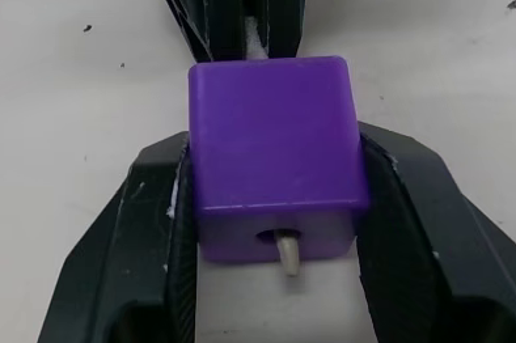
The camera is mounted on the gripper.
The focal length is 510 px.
Estimate how far from the lens the purple block is. Report lengths in millimeters.
81 mm
How wide is the purple block, so I know how far to open the claw (millimeters)?
26 mm
